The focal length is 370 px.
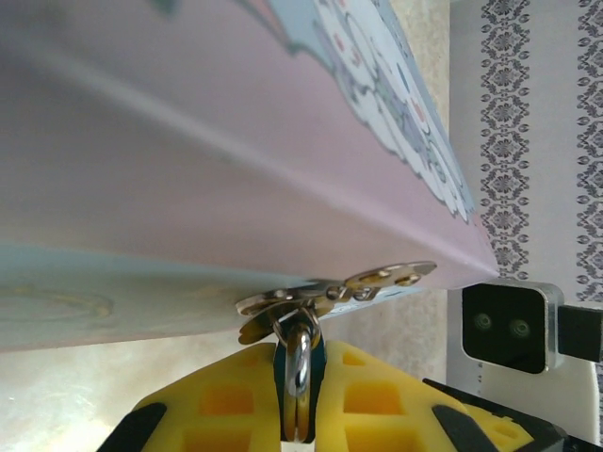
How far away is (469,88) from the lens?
2.095 ft

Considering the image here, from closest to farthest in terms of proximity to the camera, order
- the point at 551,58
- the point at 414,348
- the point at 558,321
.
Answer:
the point at 558,321 → the point at 414,348 → the point at 551,58

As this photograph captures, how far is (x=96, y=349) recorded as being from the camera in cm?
12.6

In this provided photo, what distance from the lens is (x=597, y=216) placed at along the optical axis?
53.9cm

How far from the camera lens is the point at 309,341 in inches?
2.87

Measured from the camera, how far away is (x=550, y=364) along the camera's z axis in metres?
0.17

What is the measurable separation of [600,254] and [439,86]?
0.34 m

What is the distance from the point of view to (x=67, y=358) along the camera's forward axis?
0.388ft

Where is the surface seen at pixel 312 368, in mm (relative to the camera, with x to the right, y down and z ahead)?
(3, 28, 75)

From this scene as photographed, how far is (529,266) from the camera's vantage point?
583mm

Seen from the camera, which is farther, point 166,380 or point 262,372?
point 166,380

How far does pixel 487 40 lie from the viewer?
24.61 inches

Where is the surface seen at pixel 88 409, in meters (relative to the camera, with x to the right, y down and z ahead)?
(-0.070, 0.061, 0.124)

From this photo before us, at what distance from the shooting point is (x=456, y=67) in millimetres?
651

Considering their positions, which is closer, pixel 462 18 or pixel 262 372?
pixel 262 372

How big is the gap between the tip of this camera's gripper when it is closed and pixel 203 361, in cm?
8.7

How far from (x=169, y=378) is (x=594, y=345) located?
0.610 ft

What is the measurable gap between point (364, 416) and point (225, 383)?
2.7cm

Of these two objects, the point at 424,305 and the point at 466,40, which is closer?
the point at 424,305

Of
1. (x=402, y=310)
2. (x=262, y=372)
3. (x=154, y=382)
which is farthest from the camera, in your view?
(x=402, y=310)

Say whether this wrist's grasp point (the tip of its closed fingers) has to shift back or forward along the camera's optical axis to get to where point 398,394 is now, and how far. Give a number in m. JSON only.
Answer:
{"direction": "back", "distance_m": 0.025}

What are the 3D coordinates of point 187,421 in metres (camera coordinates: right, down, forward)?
(-0.017, 0.031, 0.059)

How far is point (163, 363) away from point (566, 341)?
0.18 meters

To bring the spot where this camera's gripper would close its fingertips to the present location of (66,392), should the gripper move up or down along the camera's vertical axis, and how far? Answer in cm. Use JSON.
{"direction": "down", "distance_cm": 1.8}

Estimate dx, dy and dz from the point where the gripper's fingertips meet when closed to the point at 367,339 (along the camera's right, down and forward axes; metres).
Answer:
(0.062, 0.061, 0.224)

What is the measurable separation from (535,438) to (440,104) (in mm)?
483

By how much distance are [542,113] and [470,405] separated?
0.58 metres
